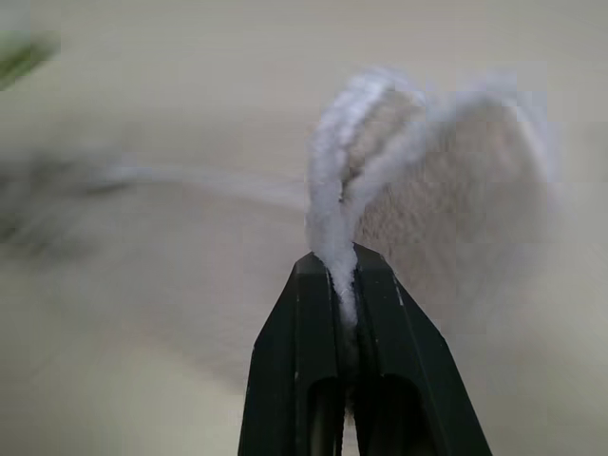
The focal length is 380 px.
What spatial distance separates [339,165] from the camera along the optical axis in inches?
3.74

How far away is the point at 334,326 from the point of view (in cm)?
6.6

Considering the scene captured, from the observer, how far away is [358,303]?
7.0cm

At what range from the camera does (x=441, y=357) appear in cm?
6.1

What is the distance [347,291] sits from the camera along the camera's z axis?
7.3 cm

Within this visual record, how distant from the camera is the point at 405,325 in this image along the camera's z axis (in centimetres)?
6.3

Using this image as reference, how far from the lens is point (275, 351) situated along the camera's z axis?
0.063 meters

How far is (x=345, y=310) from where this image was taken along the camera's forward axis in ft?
0.232

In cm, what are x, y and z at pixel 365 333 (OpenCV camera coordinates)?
(1.1, 1.8, 6.5)

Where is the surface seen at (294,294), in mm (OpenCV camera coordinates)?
(-1, 13, 72)

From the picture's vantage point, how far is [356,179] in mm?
104

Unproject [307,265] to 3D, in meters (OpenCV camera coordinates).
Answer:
(0.002, 0.008, 0.077)
